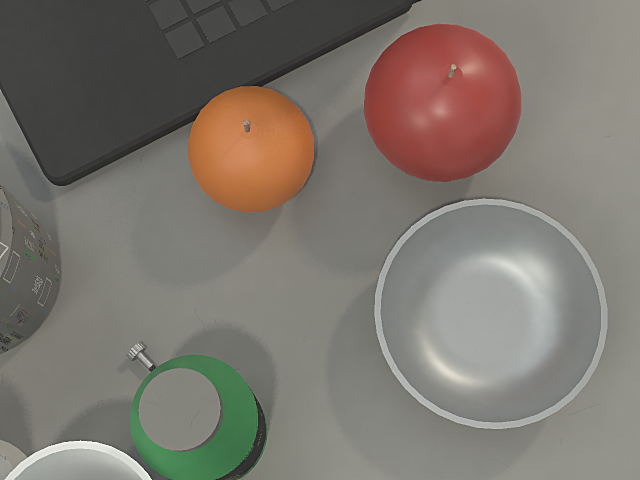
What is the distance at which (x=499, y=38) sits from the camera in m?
0.575

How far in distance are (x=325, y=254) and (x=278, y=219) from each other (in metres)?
0.031

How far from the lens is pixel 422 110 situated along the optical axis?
493mm

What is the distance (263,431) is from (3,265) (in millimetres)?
139

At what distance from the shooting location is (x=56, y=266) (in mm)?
532

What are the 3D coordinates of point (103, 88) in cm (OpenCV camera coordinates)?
(-11.4, -8.0, 55.5)

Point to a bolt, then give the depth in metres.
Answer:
[140, 356], 0.526 metres

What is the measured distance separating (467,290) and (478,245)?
24 mm

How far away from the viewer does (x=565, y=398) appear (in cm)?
49.8

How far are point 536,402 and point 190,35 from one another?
261mm

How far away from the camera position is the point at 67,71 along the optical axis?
55.7cm

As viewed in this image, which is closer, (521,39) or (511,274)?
(511,274)

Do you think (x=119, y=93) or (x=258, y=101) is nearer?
(x=258, y=101)

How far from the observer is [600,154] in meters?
0.559

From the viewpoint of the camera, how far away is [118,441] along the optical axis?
1.716 ft

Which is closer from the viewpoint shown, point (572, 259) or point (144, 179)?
point (572, 259)

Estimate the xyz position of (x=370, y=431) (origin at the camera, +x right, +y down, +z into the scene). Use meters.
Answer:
(0.025, 0.095, 0.524)

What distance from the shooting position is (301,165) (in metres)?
0.513
